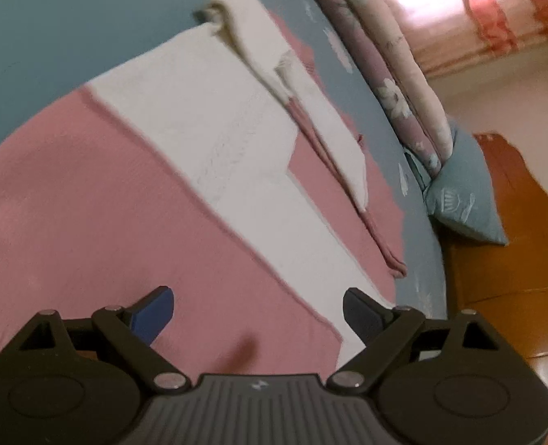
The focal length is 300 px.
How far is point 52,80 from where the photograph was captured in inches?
4.63

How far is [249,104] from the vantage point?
0.259m

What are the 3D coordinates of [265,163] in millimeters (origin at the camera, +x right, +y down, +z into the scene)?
(-7, -49, 252)

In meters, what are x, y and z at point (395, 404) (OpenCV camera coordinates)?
(0.025, 0.036, 0.050)

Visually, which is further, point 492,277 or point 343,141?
point 492,277

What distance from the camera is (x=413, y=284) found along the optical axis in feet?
1.940

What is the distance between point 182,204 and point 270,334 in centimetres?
10.6

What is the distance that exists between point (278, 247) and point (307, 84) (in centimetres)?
24.2

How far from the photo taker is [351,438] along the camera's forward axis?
4.2cm

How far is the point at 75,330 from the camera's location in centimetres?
8.3

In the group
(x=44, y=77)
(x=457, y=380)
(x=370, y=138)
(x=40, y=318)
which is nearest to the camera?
(x=457, y=380)

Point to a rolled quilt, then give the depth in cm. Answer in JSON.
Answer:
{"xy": [393, 65], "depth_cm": 86.9}

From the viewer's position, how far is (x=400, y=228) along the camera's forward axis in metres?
0.531

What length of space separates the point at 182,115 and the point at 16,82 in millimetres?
112

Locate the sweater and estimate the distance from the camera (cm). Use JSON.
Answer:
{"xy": [70, 205], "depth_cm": 11.5}

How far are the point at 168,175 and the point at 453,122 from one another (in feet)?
4.748

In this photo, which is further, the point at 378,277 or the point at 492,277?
the point at 492,277

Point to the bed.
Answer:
(17, 26)

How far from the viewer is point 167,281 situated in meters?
0.149

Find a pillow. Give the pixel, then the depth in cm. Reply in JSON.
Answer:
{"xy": [462, 193], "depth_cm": 100.6}

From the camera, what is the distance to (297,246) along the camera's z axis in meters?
0.255
